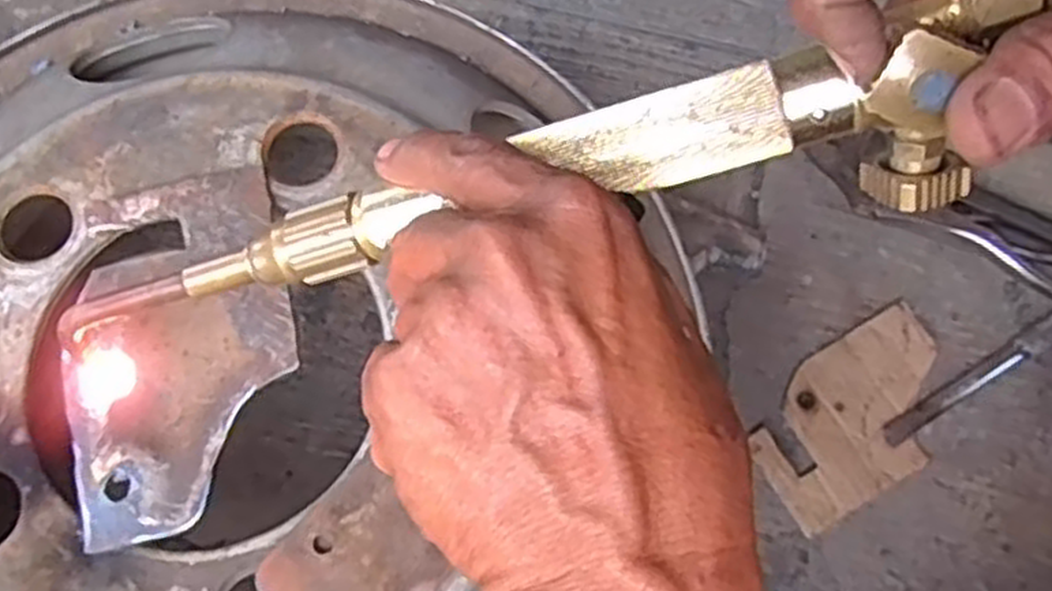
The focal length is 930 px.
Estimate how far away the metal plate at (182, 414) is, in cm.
38.1
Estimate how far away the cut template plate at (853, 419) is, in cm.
59.1
